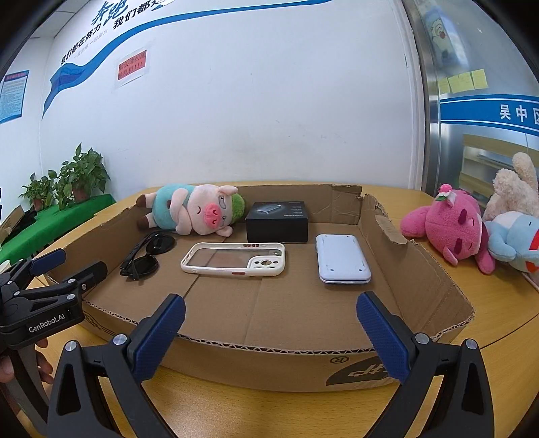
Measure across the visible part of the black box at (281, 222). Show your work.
Actual size: about 8.8 cm
Endpoints: (245, 222), (308, 222)
Size in the image = 308 - 245 = 63 px
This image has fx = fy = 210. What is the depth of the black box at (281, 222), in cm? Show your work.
Distance from the camera = focal length * actual size / size in the image = 210 * 8.8 / 63 = 29.3 cm
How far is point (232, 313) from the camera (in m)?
0.188
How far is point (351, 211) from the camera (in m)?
0.371
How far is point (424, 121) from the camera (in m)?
0.605
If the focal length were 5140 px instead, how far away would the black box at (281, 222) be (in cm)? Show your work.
Distance from the camera = focal length * actual size / size in the image = 5140 * 8.8 / 63 = 718.0 cm
